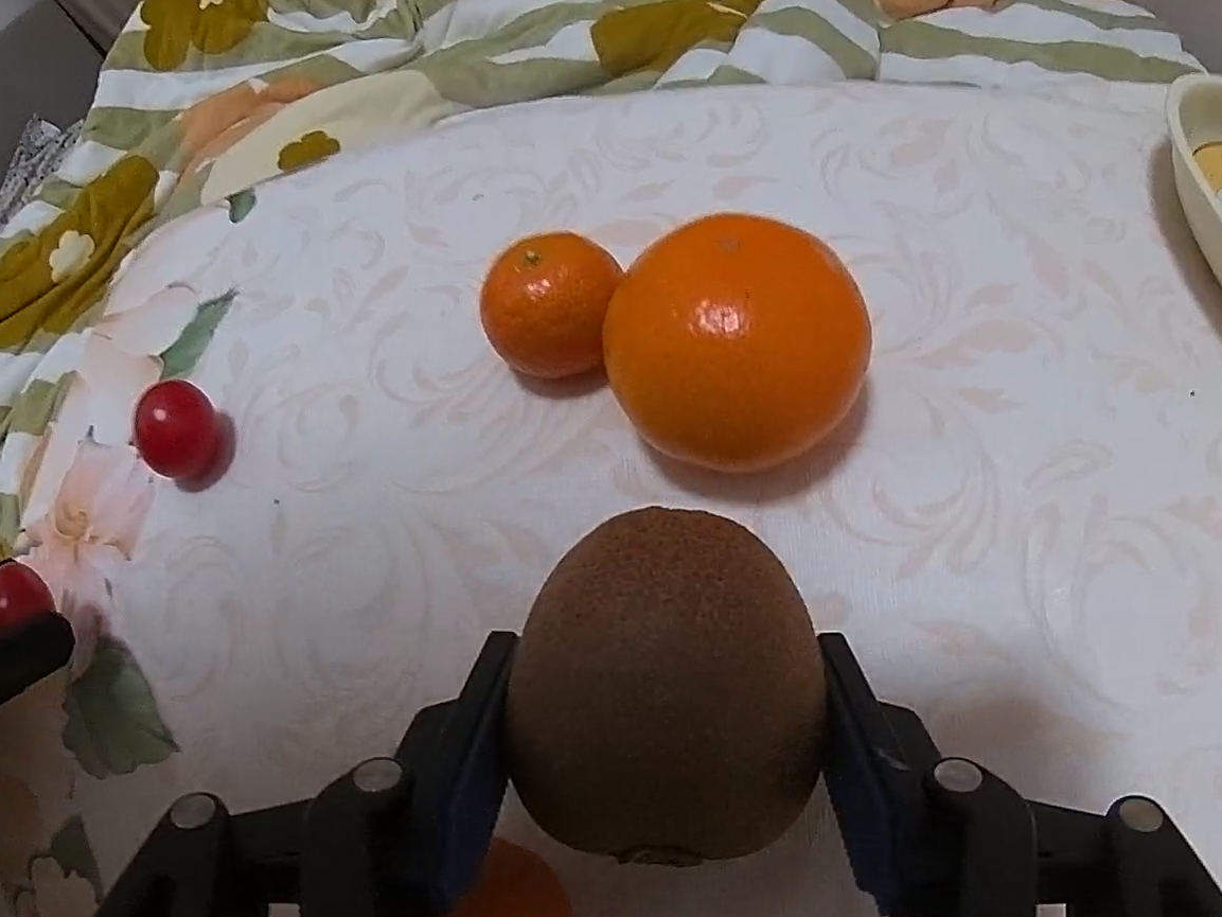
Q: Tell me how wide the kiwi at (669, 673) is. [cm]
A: Maybe 4.8 centimetres.
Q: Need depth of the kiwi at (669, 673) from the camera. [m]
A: 0.087 metres.
